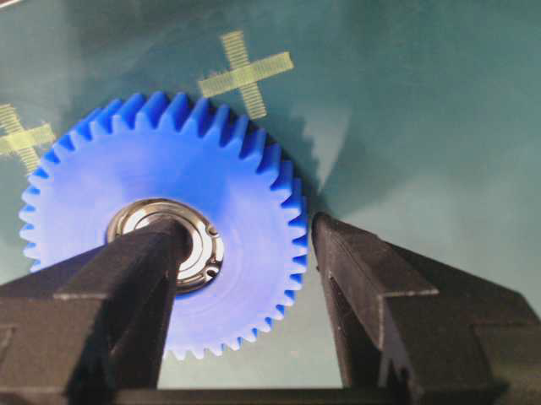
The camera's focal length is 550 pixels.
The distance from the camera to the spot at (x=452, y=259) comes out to 17.8 cm.
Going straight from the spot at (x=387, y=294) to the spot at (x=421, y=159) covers 7.7 cm.
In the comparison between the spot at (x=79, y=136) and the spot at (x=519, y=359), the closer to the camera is the spot at (x=519, y=359).
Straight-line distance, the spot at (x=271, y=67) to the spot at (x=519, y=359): 10.1 cm.
